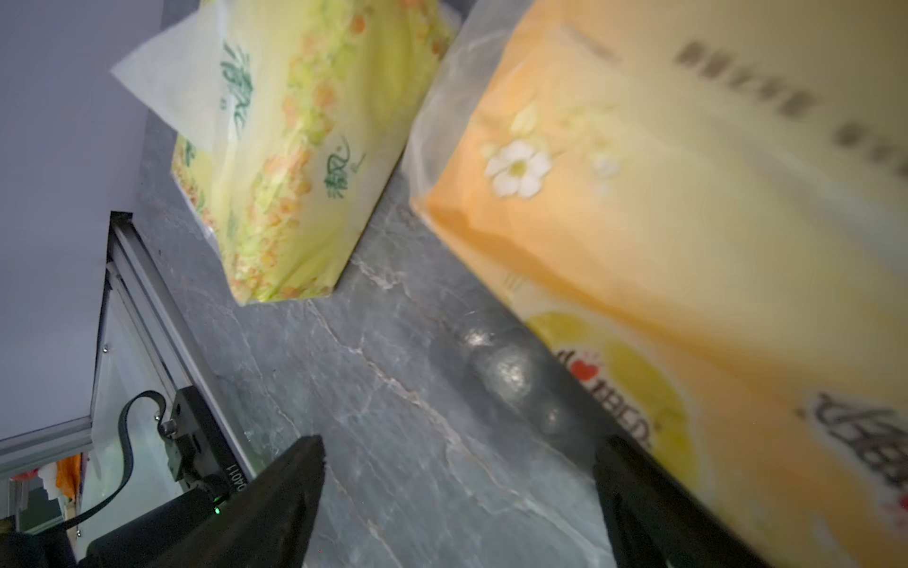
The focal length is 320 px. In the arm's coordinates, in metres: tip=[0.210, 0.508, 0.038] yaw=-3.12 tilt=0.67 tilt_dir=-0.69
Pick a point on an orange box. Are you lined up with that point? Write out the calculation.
Orange box: pixel (663, 221)
Where the gripper would land if lowered straight down: (495, 420)
Error right in the picture ≈ 0.049 m
Error up in the picture ≈ 0.062 m
Picture right, in the arm's axes = (cos(yaw), sin(yaw)) = (cos(-3.12), sin(-3.12)) = (-1.000, -0.022)
Picture up, in the arm's axes = (-sin(yaw), cos(yaw)) = (0.022, -1.000)
Move = error right · picture right + error up · picture up = 0.049 · (-1.000, -0.022) + 0.062 · (0.022, -1.000) = (-0.048, -0.063) m
Target = tip + move = (0.210, 0.508) + (-0.048, -0.063) = (0.162, 0.445) m
Distance to move = √((-0.048)² + (-0.063)²) = 0.079 m
Lined up (within 0.02 m)? 0.079 ≥ 0.02, so no
